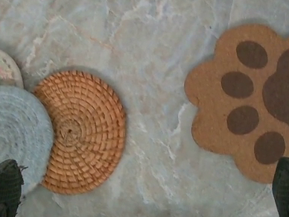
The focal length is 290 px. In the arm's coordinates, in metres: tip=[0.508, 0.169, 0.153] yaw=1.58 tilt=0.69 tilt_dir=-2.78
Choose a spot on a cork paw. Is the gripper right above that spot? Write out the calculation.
Cork paw: pixel (280, 98)
Going straight down, the gripper lands at: (196, 145)
Gap right in the picture ~ 0.062 m
Gap up in the picture ~ 0.035 m
Picture right, in the arm's axes = (cos(yaw), sin(yaw)) = (cos(1.58), sin(1.58)) = (-0.009, 1.000)
Picture up, in the arm's axes = (-sin(yaw), cos(yaw)) = (-1.000, -0.009)
Move = gap right * picture right + gap up * picture up = 0.062 * (-0.009, 1.000) + 0.035 * (-1.000, -0.009) = (-0.036, 0.062) m
Target = tip + move = (0.508, 0.169) + (-0.036, 0.062) = (0.472, 0.231) m
Length of the move = sqrt((-0.036)**2 + 0.062**2) = 0.072 m
Lined up (within 0.02 m)? 0.072 >= 0.02, so no
